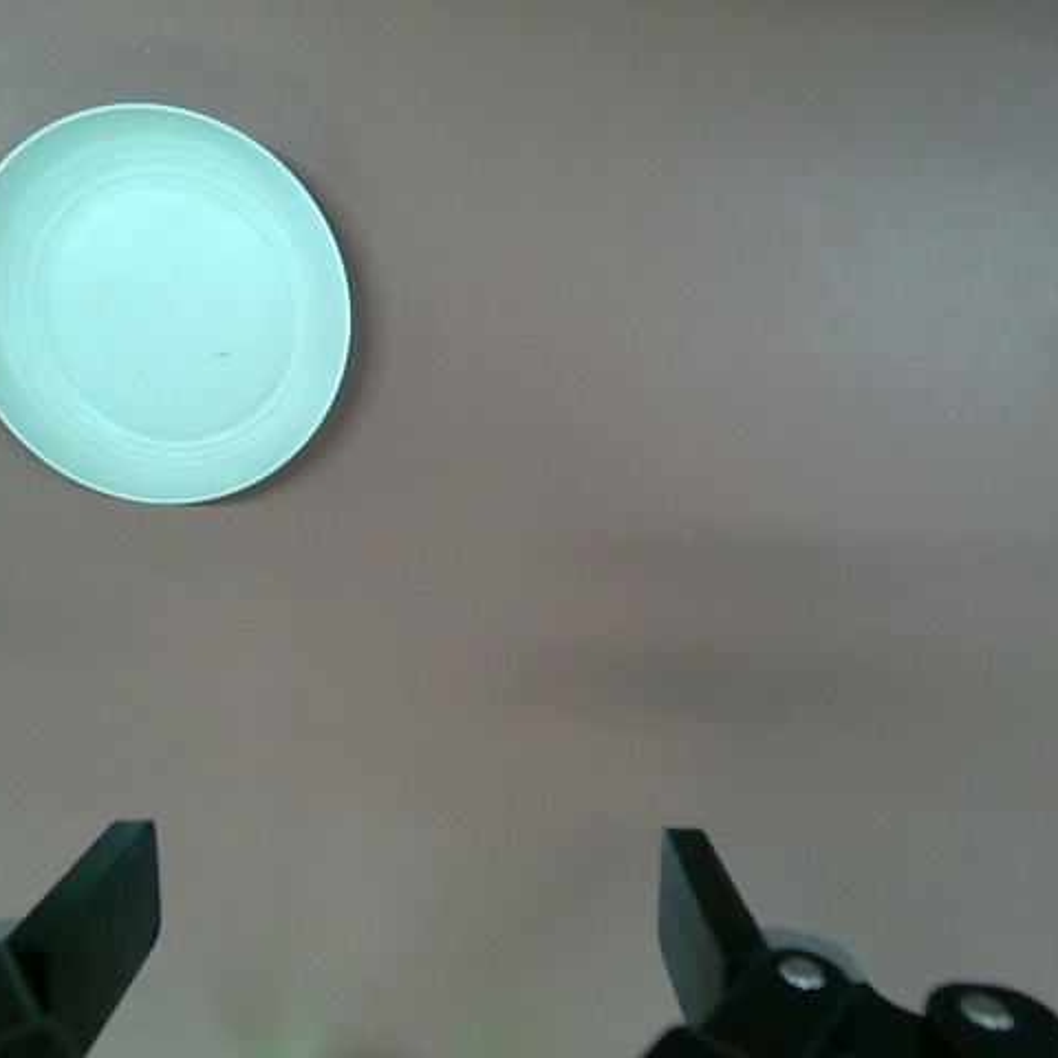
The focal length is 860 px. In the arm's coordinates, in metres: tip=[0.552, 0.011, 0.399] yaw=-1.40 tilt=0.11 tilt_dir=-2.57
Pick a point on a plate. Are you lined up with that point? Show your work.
Plate: at (155, 287)
Going straight down, the gripper lands at: (424, 495)
Gap right in the image ≈ -0.158 m
Gap up in the image ≈ 0.131 m
Image right, in the arm's axes = (cos(yaw), sin(yaw)) = (cos(-1.40), sin(-1.40)) = (0.170, -0.985)
Image up, in the arm's axes = (-sin(yaw), cos(yaw)) = (0.985, 0.170)
Move = gap right × image right + gap up × image up = -0.158 × (0.170, -0.985) + 0.131 × (0.985, 0.170) = (0.102, 0.178) m
Goal = tip + move = (0.552, 0.011) + (0.102, 0.178) = (0.654, 0.189) m
Length of the move = √(0.102² + 0.178²) = 0.205 m
Lined up (within 0.02 m)? 0.205 ≥ 0.02, so no
